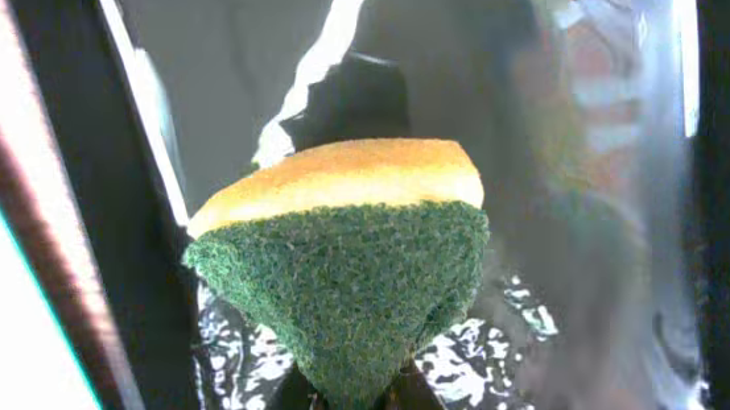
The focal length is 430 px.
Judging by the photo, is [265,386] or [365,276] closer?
[365,276]

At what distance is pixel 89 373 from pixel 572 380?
180 mm

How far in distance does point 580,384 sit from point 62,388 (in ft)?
0.635

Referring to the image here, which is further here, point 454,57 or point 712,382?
point 712,382

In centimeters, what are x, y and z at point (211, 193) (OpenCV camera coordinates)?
(-5.1, -0.4, 14.2)

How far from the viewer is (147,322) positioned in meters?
0.131

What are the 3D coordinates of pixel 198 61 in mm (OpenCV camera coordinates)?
(-53, -45, 133)

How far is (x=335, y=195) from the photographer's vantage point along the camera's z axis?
8.1 cm

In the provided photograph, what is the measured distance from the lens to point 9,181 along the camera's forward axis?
0.142 m

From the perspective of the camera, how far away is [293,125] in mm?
139

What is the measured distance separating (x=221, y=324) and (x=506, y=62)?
130mm

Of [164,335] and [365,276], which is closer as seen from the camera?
[365,276]

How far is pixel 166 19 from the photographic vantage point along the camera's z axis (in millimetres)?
129

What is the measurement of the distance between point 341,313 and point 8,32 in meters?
0.145

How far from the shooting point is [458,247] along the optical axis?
0.084 meters

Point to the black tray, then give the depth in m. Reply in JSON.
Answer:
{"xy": [103, 165], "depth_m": 0.122}

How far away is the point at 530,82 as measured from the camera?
0.454 feet

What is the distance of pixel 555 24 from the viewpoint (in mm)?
135
